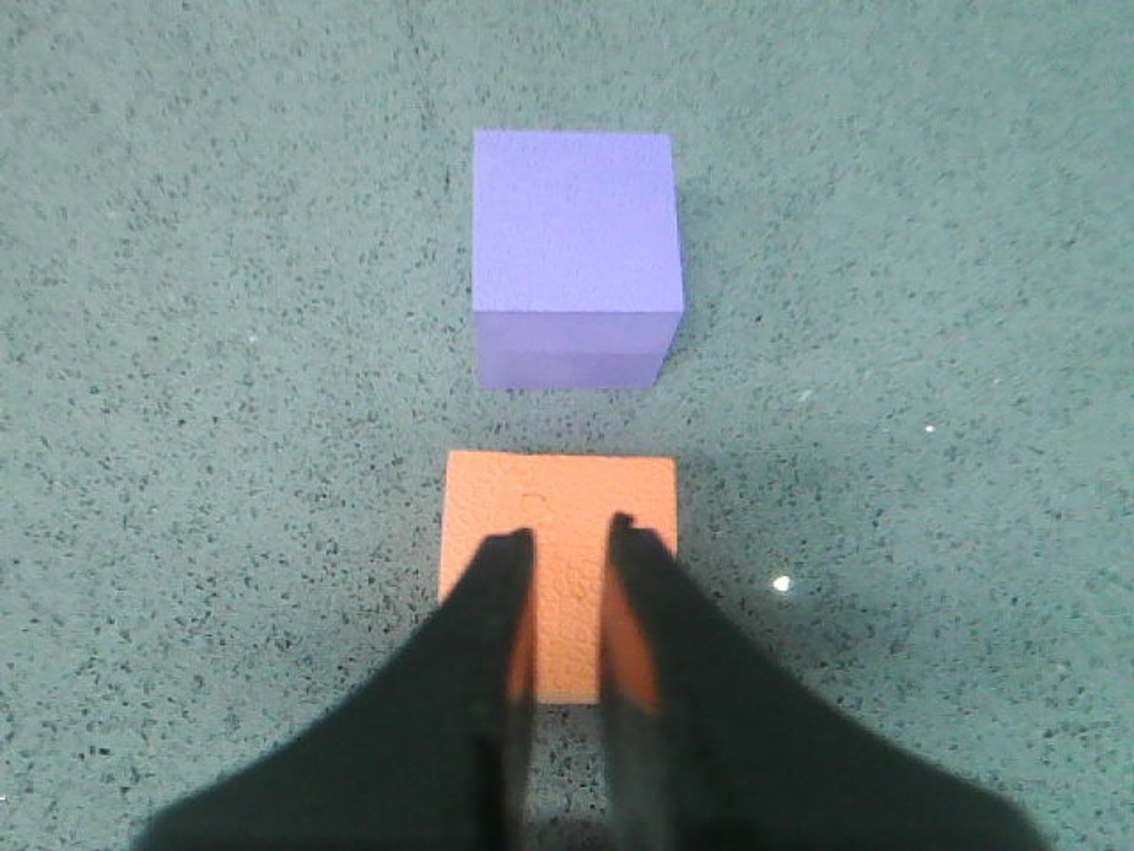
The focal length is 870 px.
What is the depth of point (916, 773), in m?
0.063
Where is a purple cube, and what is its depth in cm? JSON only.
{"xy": [576, 247], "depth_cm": 25.2}
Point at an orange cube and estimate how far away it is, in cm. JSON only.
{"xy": [564, 488], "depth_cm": 22.5}
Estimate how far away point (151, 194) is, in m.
0.319
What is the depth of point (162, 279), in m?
0.307
